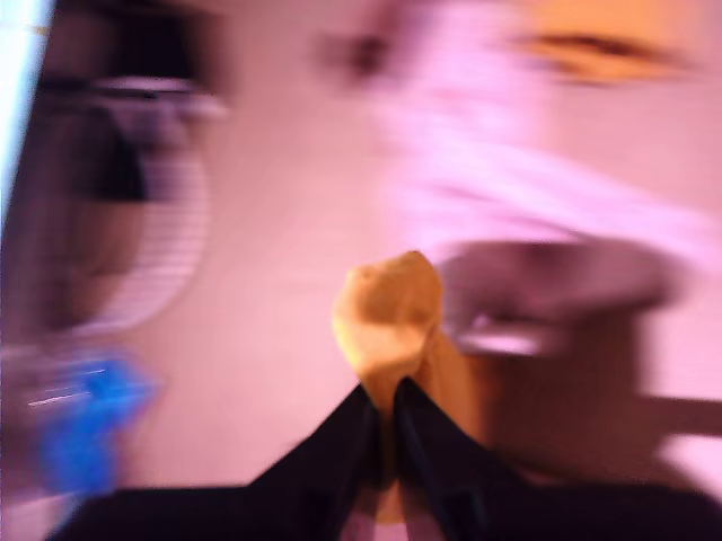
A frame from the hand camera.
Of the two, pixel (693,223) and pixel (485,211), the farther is pixel (485,211).
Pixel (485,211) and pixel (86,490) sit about 15 inches from each other.
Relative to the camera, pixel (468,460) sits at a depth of 3 inches.
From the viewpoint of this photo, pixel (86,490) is 16 inches away.
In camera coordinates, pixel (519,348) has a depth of 11 inches.
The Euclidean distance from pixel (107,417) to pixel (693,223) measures 17 inches.
